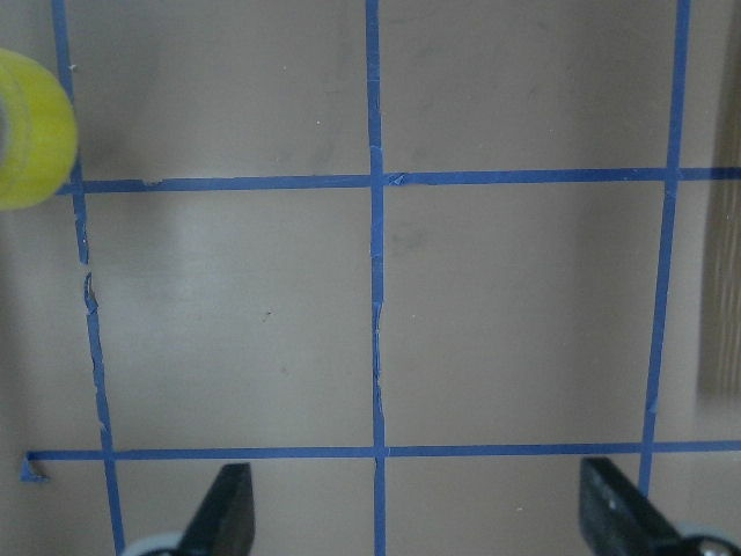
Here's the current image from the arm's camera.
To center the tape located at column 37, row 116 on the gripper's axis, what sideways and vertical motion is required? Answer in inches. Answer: You'd move 9.1 inches to the left and 5.6 inches up.
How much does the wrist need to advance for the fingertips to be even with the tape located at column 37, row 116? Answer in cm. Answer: 20.7 centimeters or so.
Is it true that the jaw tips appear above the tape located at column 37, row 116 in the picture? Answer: No.
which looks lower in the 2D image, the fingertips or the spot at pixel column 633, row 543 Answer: In the 2D image, the spot at pixel column 633, row 543 appears lower than the fingertips.
